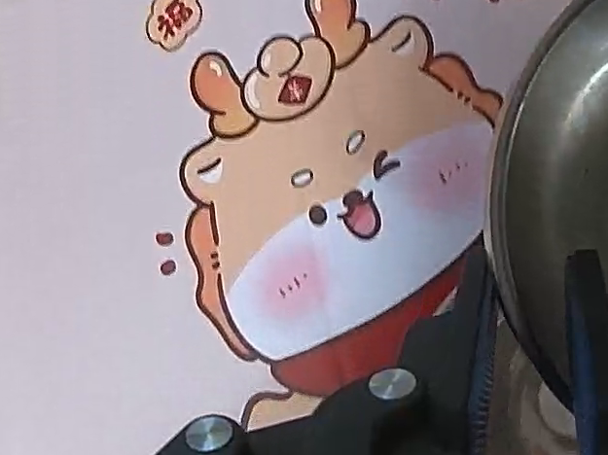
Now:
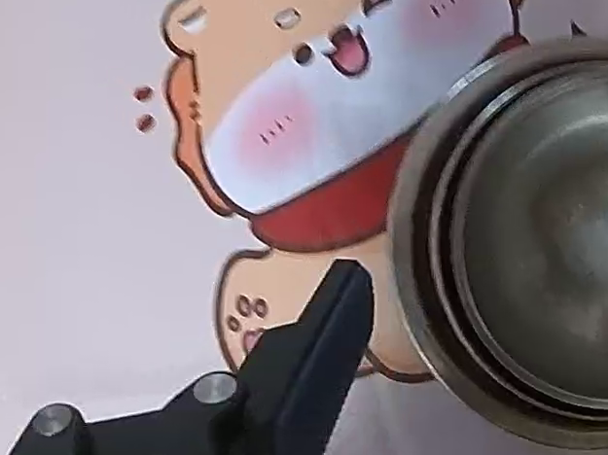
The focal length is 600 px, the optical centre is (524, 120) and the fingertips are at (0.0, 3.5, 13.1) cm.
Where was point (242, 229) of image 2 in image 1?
[263, 373]
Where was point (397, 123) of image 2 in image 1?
[407, 287]
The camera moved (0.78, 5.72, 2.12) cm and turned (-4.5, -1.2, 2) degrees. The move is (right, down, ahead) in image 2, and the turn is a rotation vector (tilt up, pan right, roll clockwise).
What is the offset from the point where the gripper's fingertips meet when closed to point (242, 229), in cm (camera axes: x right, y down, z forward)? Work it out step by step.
Match in image 1: (263, 373)
Lens distortion: too large to triangulate
Estimated depth: about 23.7 cm
Right of the camera: about -12.2 cm
Down from the camera: about 4.7 cm
Offset = (right, down, depth) - fingertips = (-12.2, 4.7, 23.7) - (0.0, 3.5, 13.1) = (-12.2, 1.2, 10.6) cm
Is that point where the fingertips would close? no
